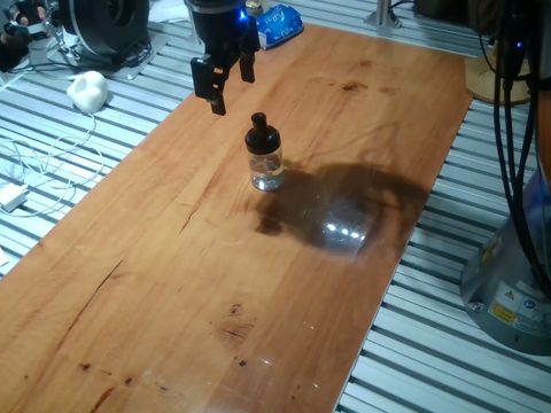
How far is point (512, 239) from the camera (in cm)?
68.9
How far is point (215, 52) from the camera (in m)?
0.738
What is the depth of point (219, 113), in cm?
80.1
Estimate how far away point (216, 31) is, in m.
0.715
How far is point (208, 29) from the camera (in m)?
0.715
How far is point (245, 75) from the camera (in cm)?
85.7
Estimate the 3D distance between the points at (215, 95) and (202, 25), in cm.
10.2
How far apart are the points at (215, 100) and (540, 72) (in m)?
0.452
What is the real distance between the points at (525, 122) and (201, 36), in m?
0.440
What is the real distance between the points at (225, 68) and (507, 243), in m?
0.460
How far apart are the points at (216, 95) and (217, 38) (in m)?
0.085
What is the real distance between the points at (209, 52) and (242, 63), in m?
0.103
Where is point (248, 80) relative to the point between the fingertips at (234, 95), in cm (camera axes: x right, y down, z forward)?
1.9, -2.9, 2.4
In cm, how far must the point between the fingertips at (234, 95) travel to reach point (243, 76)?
4.4
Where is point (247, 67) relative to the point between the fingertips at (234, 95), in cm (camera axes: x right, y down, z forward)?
2.0, -4.7, 0.4
